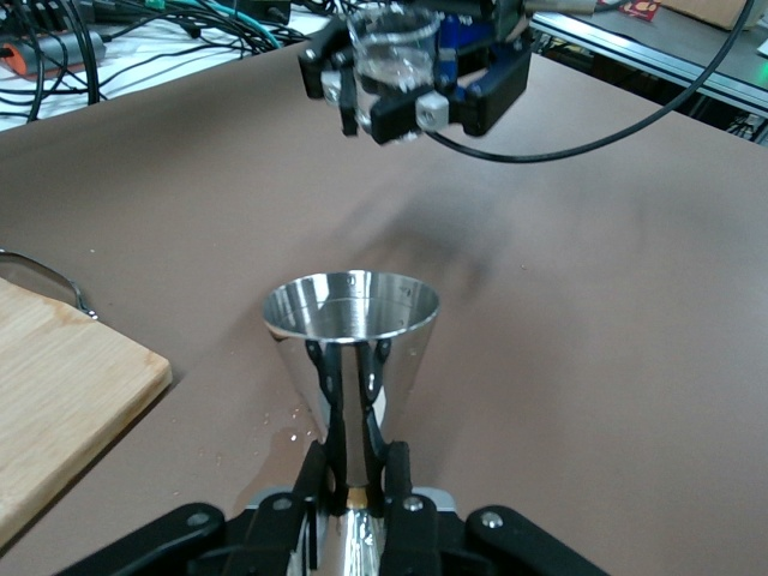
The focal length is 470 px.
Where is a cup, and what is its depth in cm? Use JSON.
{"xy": [393, 35], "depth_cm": 25.1}
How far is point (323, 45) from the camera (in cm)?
27.4
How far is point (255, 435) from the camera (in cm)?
26.3
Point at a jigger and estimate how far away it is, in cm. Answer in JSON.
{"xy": [345, 384], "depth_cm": 11.4}
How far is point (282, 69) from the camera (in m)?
0.64
